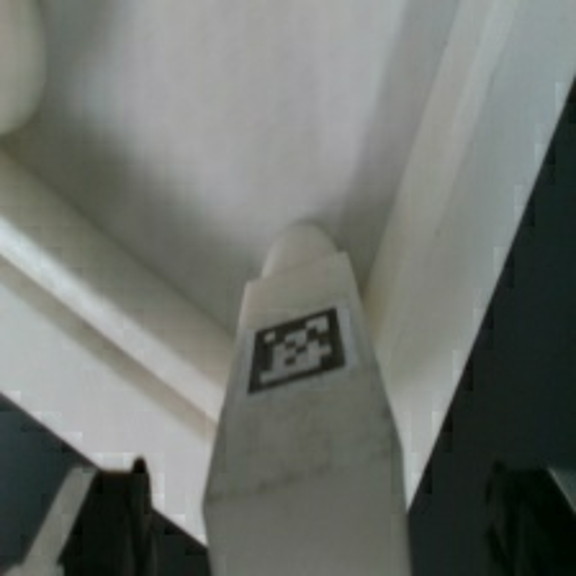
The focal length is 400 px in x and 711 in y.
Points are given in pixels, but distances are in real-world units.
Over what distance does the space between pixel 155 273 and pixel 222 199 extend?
2.9 centimetres

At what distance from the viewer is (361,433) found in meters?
0.067

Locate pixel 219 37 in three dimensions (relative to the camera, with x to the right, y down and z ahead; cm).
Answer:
(-2.4, -4.6, 13.4)

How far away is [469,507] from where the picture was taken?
0.540 feet

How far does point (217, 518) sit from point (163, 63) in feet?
0.324

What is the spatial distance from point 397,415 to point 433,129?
0.051 metres

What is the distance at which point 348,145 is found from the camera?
0.139m

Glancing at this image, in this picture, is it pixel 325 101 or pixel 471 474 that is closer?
pixel 325 101

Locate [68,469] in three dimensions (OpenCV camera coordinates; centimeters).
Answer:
(-8.9, 4.1, 16.2)

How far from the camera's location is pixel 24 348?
124mm

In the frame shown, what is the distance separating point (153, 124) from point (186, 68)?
0.016 meters

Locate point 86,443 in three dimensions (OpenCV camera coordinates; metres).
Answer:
(-0.065, 0.028, 0.129)

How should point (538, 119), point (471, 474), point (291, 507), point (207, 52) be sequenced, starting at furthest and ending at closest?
point (471, 474) > point (207, 52) > point (538, 119) > point (291, 507)

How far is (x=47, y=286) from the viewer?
0.121 metres

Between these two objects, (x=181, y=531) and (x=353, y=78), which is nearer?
(x=353, y=78)

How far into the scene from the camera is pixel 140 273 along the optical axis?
5.53 inches

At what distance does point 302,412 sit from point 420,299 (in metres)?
0.060

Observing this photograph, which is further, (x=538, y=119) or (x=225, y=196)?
(x=225, y=196)

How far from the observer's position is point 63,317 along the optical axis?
125 mm

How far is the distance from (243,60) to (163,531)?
0.109 meters

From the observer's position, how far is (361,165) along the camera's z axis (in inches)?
5.52

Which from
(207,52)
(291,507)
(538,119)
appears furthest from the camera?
(207,52)

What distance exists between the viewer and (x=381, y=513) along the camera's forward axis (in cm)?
6.4
